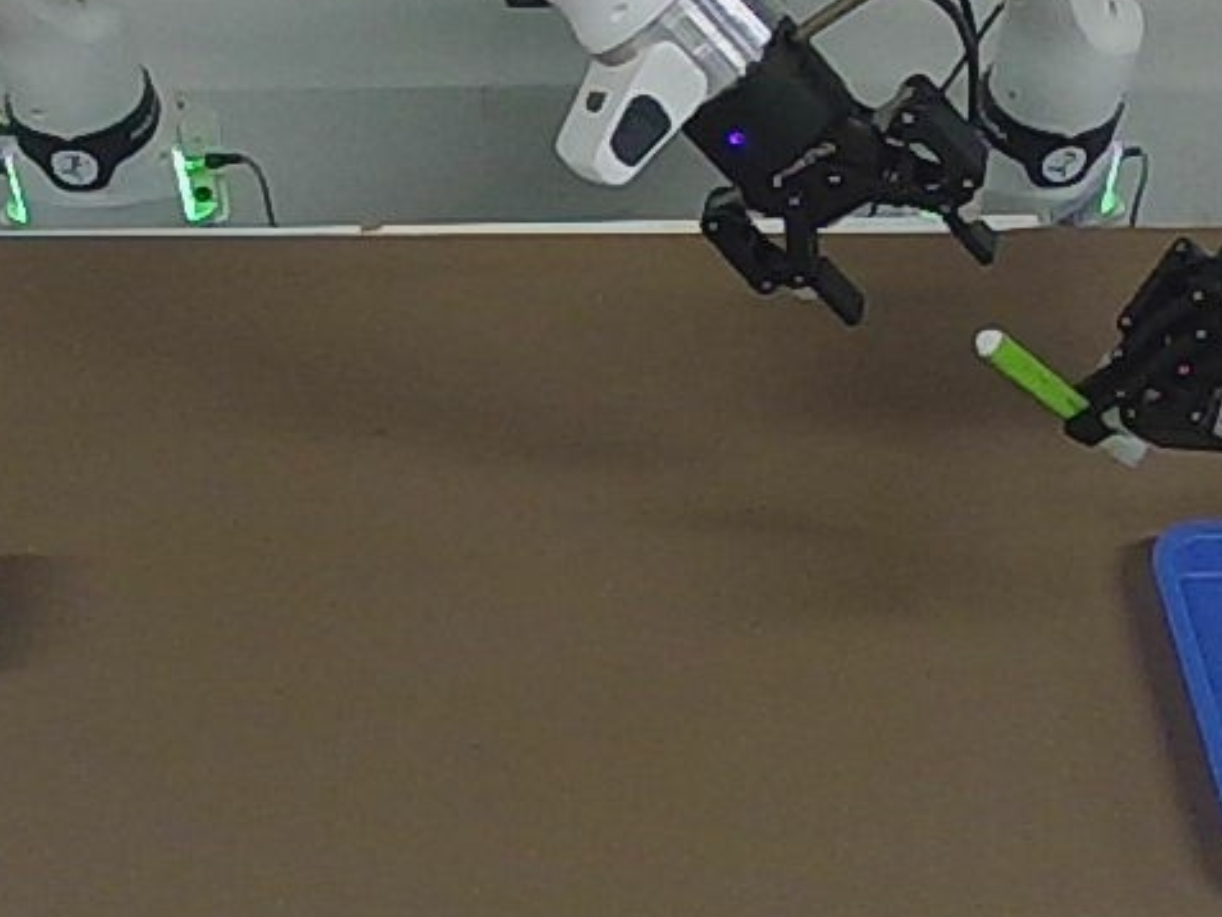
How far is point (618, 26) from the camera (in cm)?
71.6
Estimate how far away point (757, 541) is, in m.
1.074
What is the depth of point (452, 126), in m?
1.956
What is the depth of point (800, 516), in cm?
108.6
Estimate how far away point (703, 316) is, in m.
1.192
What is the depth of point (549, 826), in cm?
95.0
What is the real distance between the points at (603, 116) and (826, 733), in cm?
43.5
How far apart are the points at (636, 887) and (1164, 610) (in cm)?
39.5
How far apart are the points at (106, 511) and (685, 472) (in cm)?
40.1
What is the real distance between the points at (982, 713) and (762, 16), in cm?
47.7
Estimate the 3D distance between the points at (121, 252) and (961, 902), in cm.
78.4
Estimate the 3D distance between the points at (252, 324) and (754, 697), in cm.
47.8
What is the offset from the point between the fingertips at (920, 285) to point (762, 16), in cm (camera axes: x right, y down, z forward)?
-9.8, -10.6, -11.5
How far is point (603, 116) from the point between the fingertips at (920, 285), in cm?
21.2
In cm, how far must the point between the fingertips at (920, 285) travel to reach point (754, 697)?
29.6
